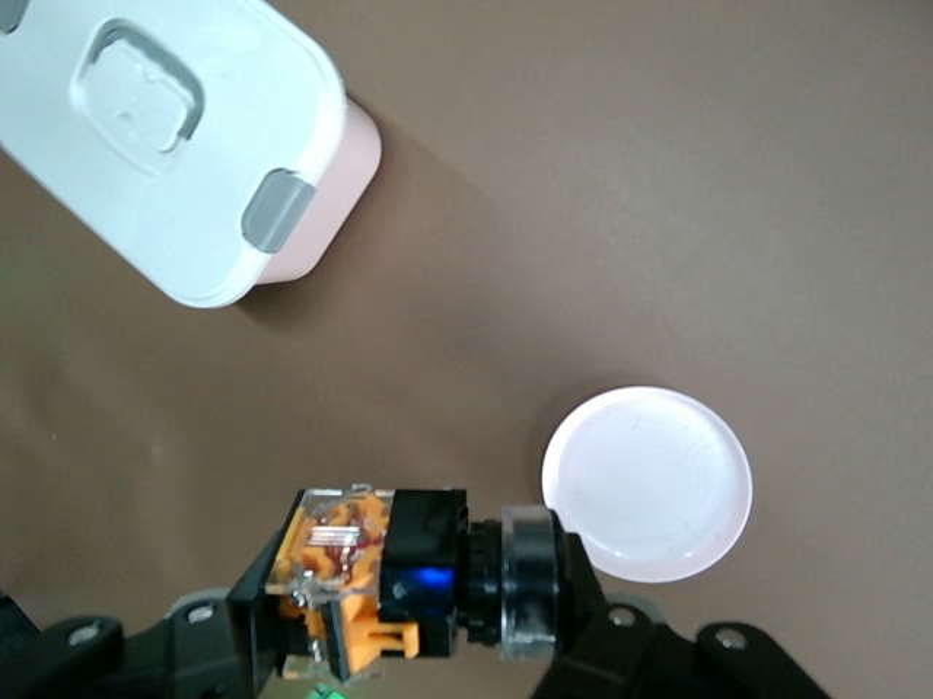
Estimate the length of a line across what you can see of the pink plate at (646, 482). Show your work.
Actual span ≈ 18.6 cm
Edge pixels: (586, 400), (714, 562)
Apparent span = √((714 - 586)² + (562 - 400)²) = 206 px
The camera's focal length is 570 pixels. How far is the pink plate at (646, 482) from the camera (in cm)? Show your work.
Distance from the camera = focal length × actual span / apparent span = 570 × 18.6 / 206 = 51.5 cm
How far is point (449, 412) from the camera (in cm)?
58.2
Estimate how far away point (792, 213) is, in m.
0.477
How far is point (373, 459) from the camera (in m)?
0.611
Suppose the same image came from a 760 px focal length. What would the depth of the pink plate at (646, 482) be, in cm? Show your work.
Distance from the camera = focal length × actual span / apparent span = 760 × 18.6 / 206 = 68.6 cm
